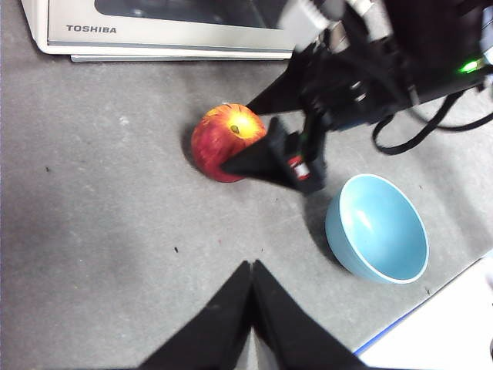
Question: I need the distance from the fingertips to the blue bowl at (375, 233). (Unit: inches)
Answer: Roughly 13.3 inches.

